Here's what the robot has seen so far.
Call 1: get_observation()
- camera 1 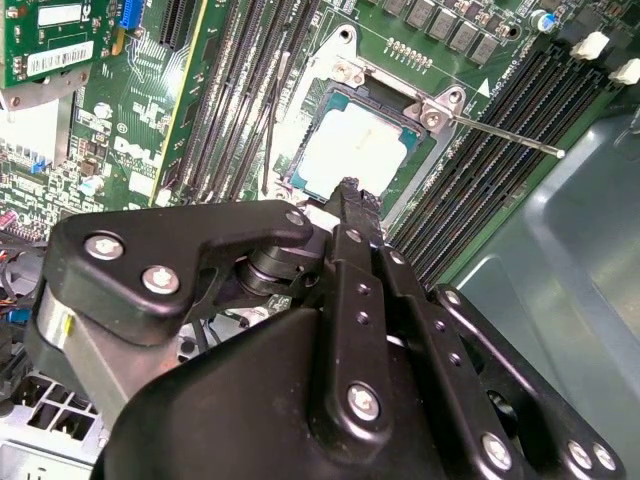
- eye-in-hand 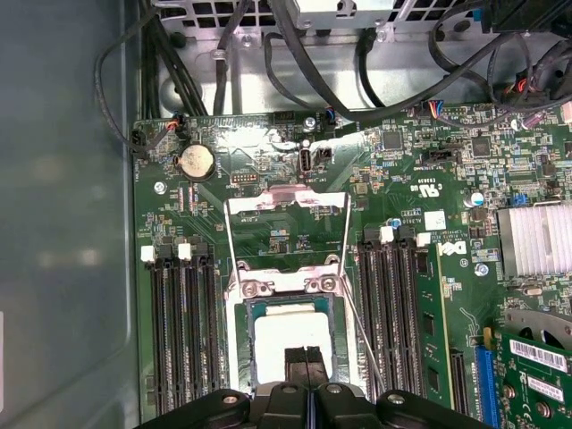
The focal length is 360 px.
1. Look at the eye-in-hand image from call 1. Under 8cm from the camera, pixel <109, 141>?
No.
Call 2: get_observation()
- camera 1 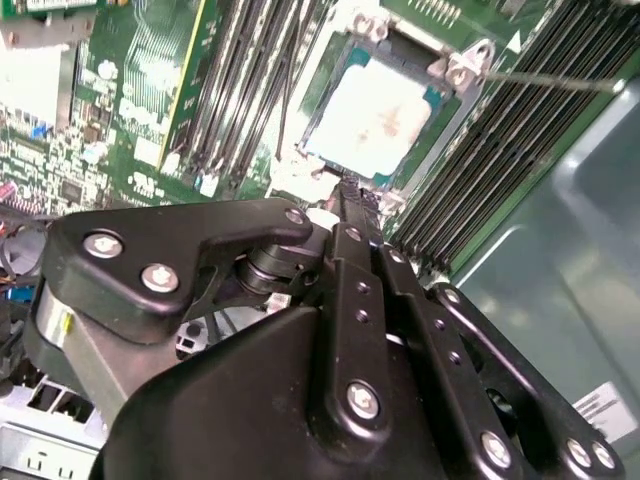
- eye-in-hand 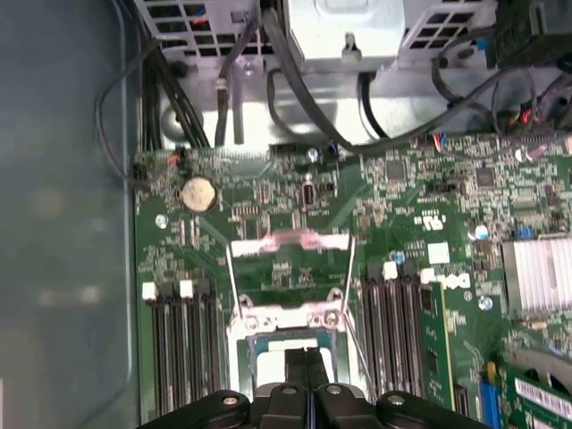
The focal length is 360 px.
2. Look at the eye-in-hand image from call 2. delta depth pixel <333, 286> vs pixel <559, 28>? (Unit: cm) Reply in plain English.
Estimated 5.9cm.
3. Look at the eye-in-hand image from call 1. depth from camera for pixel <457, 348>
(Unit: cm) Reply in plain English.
21.5cm.
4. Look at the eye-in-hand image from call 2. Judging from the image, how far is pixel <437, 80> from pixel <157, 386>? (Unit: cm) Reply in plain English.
Looks like 24.8cm.
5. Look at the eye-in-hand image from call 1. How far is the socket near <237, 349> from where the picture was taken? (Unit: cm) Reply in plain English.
Its depth is about 20.8cm.
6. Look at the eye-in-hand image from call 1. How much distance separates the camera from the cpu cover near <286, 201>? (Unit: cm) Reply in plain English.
Depth: 21.5cm.
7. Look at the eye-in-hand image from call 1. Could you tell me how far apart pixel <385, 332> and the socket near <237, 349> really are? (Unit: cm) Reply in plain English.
Approximately 8.9cm.
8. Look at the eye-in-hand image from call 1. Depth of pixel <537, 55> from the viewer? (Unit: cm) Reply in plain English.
Looks like 24.2cm.
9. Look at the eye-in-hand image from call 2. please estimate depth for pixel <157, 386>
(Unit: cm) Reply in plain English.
20.3cm or so.
